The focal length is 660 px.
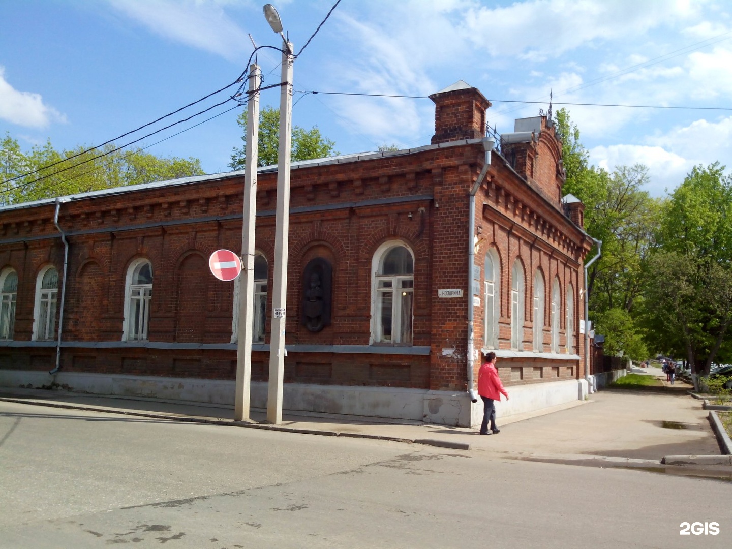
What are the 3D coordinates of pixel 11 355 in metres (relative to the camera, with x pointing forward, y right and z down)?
(21.03, -11.38, 2.59)

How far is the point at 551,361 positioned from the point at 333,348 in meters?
8.40

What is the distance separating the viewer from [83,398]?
17.6 metres

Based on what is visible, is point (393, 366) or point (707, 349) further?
point (707, 349)

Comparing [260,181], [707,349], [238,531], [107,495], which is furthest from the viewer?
[707,349]

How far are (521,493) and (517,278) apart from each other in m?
11.2

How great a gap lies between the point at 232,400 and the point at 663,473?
1032 cm

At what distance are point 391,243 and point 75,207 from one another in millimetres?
10743

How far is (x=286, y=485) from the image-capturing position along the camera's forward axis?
24.4 ft

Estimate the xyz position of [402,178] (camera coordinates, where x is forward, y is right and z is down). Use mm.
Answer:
(14859, 824, -2173)

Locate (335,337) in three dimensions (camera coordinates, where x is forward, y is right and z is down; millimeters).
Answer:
(15180, -701, 1454)

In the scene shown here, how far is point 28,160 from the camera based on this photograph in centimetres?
4306

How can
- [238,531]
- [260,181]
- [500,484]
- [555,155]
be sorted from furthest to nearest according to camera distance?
[555,155] > [260,181] > [500,484] > [238,531]

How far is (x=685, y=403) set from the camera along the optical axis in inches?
932

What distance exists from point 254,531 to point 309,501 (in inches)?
48.3

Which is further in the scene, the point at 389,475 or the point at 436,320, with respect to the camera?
the point at 436,320

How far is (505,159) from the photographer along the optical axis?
14656 mm

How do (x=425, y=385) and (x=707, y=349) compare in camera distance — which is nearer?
(x=425, y=385)

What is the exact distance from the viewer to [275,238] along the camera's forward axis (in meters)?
14.4

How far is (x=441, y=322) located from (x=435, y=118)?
468cm

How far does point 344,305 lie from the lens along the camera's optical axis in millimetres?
15242

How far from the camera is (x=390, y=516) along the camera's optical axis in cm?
615

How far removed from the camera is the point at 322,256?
15.9 m
